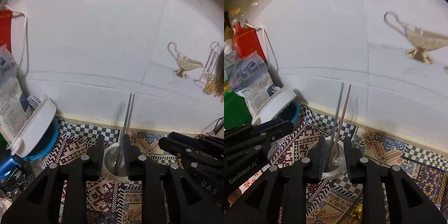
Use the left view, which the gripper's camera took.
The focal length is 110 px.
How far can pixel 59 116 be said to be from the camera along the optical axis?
0.35 m

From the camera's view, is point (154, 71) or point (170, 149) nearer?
point (170, 149)

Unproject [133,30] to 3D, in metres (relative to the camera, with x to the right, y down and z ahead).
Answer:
(0.044, -0.172, 0.172)

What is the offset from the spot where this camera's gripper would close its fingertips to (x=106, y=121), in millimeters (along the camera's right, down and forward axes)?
(-23, -2, 230)

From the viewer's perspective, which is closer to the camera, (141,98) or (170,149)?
(170,149)

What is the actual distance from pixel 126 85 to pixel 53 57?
21.2 centimetres

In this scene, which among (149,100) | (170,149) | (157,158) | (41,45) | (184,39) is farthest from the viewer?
(157,158)

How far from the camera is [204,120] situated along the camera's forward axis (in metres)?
0.34

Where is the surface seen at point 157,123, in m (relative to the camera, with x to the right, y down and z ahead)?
(0.166, 0.044, 0.362)

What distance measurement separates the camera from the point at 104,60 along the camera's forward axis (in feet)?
0.74

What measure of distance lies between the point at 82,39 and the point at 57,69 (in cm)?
10.4

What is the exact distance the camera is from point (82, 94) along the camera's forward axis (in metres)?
0.29

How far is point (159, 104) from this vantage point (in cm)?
30.4

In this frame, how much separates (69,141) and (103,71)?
244mm

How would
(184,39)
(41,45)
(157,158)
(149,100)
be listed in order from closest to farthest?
(184,39) → (41,45) → (149,100) → (157,158)

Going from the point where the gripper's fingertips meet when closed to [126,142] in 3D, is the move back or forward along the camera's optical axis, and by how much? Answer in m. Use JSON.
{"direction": "back", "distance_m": 0.023}

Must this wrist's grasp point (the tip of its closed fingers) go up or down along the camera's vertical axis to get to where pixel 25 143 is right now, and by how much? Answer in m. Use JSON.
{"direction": "down", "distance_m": 0.029}

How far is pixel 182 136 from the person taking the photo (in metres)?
0.13

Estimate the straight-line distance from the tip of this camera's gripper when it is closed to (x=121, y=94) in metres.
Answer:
0.18

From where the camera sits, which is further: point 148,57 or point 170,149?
point 148,57

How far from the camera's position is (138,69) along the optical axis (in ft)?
0.77

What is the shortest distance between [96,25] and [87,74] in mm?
125

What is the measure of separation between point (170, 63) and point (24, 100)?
391 millimetres

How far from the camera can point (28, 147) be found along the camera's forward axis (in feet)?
0.52

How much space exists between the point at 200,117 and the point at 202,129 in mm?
124

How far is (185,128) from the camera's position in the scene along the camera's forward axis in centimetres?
37.7

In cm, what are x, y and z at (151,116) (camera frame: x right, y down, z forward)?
(13.3, 1.7, 34.0)
